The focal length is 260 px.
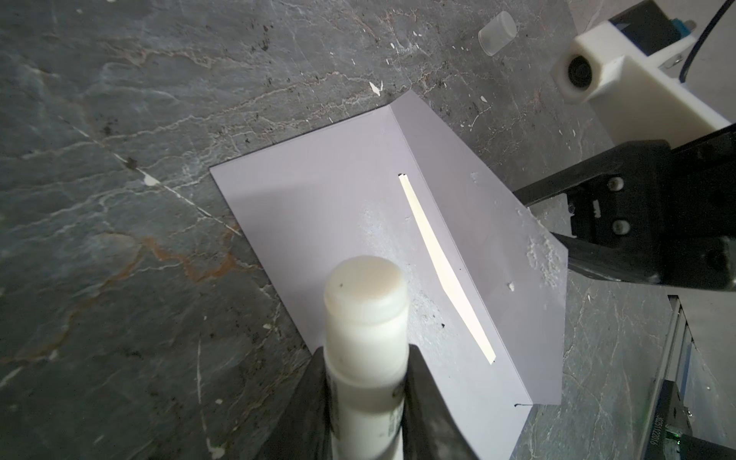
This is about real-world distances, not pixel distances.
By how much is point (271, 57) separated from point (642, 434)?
0.478 metres

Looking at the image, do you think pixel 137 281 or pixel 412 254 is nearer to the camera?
pixel 137 281

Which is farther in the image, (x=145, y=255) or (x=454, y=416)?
(x=454, y=416)

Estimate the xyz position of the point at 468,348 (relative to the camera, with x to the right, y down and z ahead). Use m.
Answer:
(0.064, 0.077, 0.163)

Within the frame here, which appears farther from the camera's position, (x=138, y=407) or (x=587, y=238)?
(x=587, y=238)

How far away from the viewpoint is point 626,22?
0.476 ft

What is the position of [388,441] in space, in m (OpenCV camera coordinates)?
(0.006, 0.062, 0.076)

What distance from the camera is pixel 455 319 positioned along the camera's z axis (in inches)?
6.38

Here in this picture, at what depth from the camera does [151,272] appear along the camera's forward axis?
0.297 ft

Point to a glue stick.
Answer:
(364, 294)

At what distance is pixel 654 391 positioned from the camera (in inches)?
12.72

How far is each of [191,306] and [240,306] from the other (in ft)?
0.054

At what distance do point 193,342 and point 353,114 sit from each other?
0.128 metres

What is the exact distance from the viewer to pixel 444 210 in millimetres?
176

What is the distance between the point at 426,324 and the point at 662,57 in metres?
0.185

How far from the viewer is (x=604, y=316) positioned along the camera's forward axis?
0.285 meters

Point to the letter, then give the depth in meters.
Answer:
(442,263), 0.166 meters

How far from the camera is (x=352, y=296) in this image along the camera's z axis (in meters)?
0.062

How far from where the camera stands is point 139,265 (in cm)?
8.9
